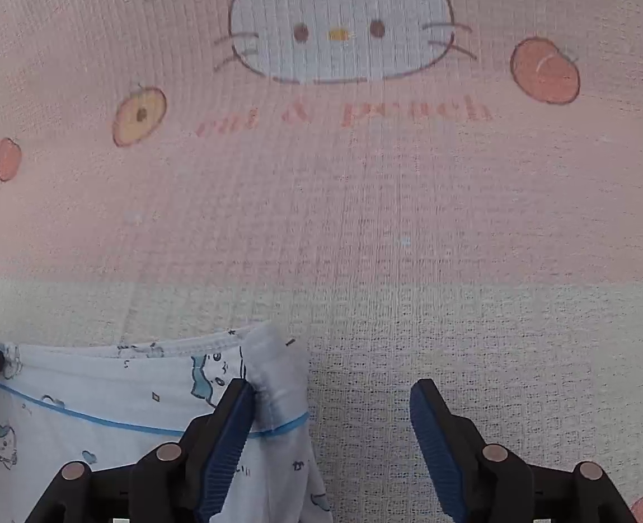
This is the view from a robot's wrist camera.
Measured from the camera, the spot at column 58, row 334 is 18.3 cm away.
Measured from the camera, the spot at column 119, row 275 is 19.8 cm away.
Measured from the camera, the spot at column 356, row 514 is 11.0 cm away.
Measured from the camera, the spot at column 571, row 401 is 11.6 cm away.
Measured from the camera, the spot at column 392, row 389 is 13.7 cm away.
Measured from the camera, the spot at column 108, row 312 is 18.4 cm away.
